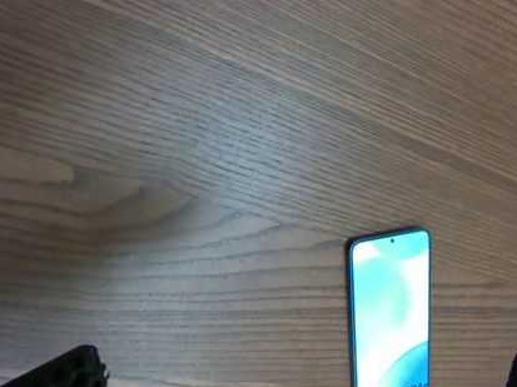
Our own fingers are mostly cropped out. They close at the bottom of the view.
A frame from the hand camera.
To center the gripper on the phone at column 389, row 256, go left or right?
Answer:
The phone at column 389, row 256? right.
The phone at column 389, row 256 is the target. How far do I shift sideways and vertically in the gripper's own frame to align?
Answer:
It's 7.0 centimeters to the right and 8.8 centimeters down in the gripper's frame.
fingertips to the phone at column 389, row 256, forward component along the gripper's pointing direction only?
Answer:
Still 20.4 centimeters.
